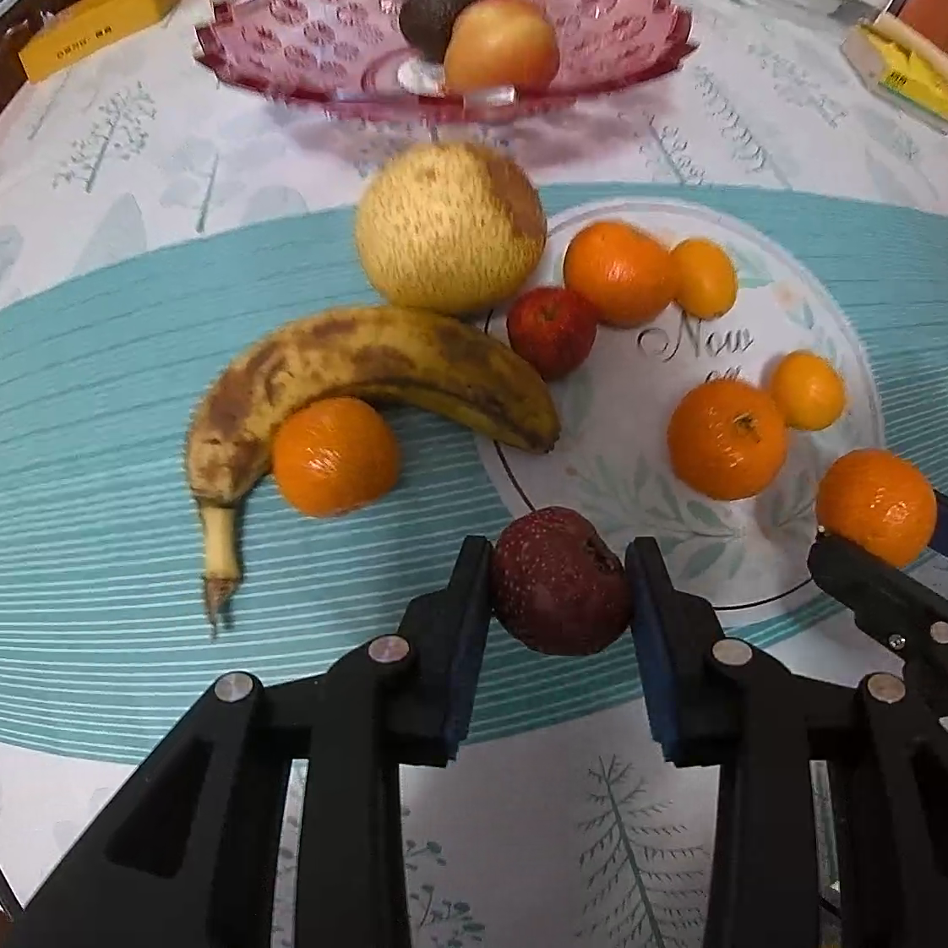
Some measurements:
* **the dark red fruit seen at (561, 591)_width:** 3 centimeters
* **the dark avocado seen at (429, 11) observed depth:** 22 centimeters
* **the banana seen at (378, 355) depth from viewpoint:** 16 centimeters
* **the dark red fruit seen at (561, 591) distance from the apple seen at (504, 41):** 24 centimeters
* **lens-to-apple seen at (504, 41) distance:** 20 centimeters
